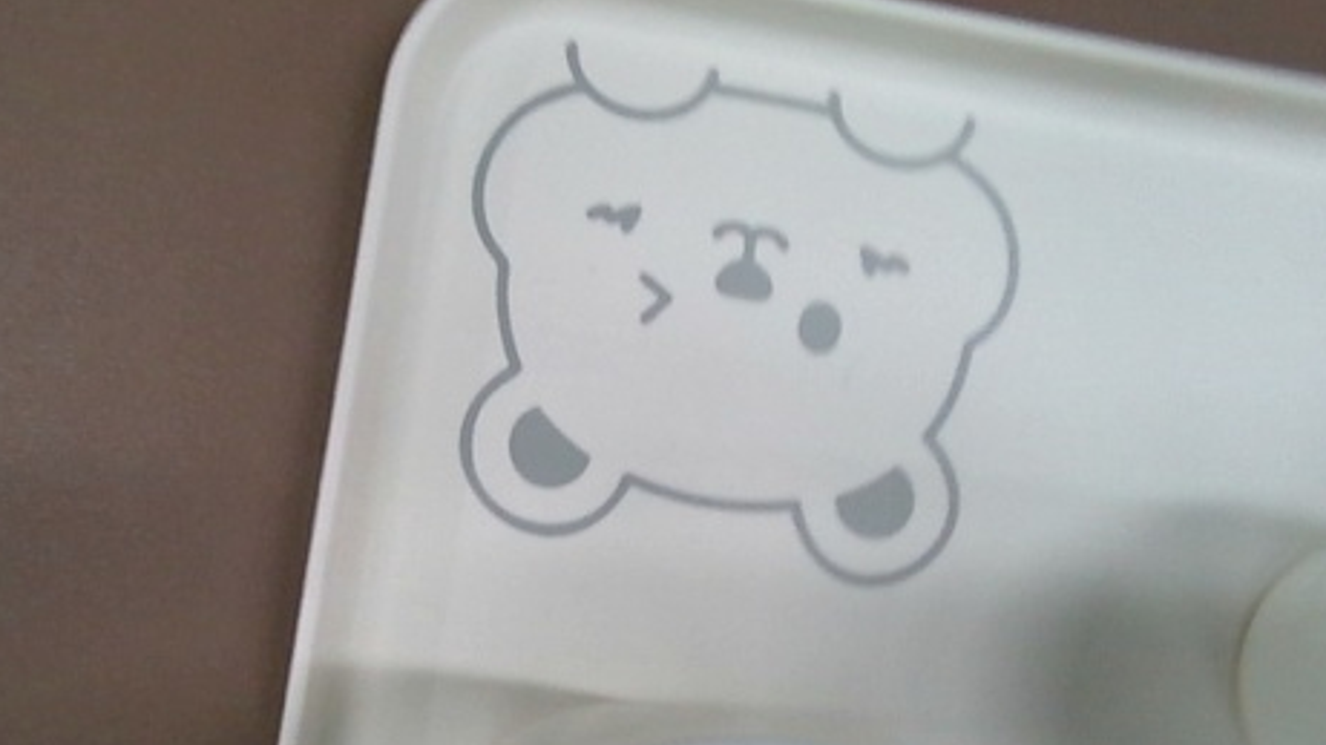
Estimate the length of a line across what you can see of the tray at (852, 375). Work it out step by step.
Actual size ~ 18.9 cm
Opposite edges: (312, 556), (1301, 556)
Size in the image = 1301 - 312 = 989 px
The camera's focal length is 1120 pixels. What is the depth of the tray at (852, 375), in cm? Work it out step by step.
Depth = focal length * actual size / size in the image = 1120 * 18.9 / 989 = 21.4 cm
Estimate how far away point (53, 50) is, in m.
0.20
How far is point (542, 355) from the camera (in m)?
0.20
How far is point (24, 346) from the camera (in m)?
0.20
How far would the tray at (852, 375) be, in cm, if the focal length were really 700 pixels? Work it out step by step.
Depth = focal length * actual size / size in the image = 700 * 18.9 / 989 = 13.4 cm
